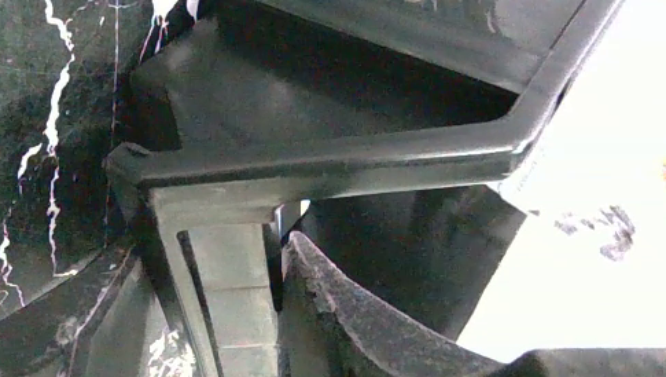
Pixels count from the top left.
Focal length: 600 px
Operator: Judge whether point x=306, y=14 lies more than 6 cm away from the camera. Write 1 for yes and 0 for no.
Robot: 1
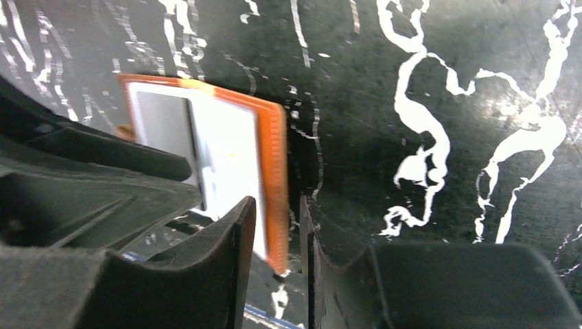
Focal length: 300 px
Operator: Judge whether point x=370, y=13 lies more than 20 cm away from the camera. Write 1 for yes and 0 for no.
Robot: 0
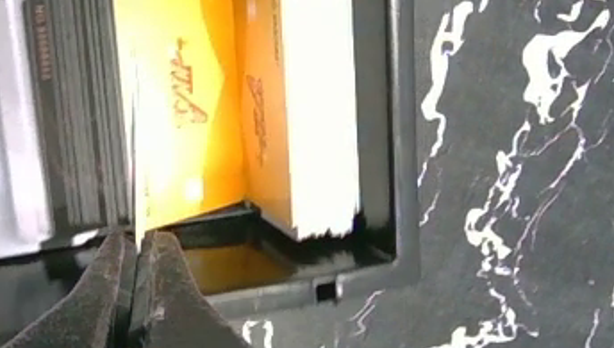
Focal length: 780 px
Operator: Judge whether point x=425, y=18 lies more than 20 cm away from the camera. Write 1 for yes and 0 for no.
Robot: 1
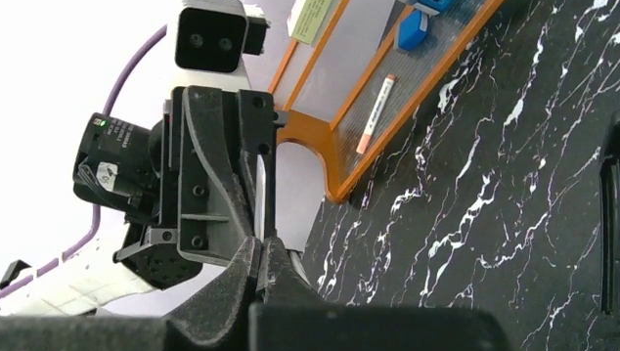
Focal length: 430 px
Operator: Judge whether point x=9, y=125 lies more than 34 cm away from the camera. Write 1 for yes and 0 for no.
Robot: 1
